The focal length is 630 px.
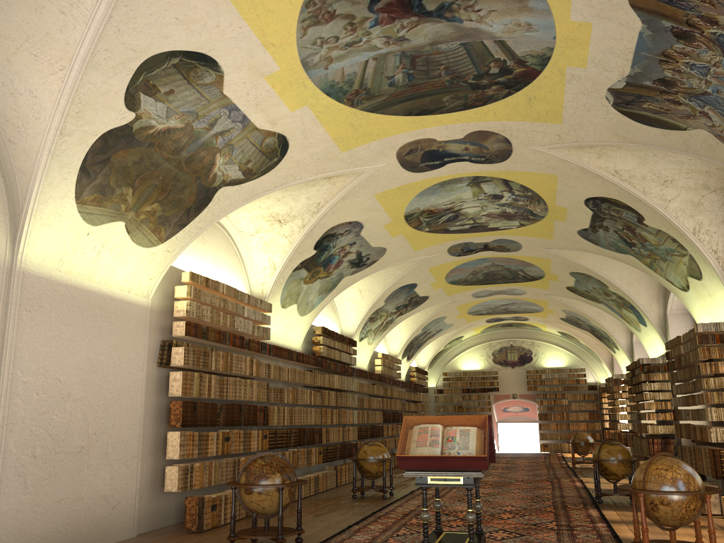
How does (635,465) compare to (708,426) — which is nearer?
(708,426)

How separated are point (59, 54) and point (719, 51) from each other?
826 cm

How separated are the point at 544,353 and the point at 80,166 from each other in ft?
110

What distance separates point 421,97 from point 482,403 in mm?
29559

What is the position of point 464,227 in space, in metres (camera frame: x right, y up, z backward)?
(3.02, 1.68, -18.56)

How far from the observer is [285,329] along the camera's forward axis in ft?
58.3

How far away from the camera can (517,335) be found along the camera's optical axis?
1539 inches

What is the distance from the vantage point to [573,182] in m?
14.1

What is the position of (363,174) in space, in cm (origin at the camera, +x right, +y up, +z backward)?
(4, 241, -1385)

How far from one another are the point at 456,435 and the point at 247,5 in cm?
648

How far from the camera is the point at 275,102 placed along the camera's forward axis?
33.9 ft

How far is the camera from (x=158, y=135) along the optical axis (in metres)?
9.67

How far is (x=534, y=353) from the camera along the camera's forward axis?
38.6 m

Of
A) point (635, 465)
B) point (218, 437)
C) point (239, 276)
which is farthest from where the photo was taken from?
point (635, 465)

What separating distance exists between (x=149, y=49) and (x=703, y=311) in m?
13.9

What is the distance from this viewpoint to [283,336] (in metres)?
17.8

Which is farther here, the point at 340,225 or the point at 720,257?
the point at 340,225

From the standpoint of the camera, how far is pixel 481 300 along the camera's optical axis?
29642mm

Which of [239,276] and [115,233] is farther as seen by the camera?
[239,276]

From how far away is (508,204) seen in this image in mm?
16504

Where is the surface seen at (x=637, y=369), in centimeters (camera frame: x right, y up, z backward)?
(952, -295, -2166)

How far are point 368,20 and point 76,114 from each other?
4215 millimetres

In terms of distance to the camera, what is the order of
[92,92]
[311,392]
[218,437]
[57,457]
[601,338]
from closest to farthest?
[92,92], [57,457], [218,437], [311,392], [601,338]
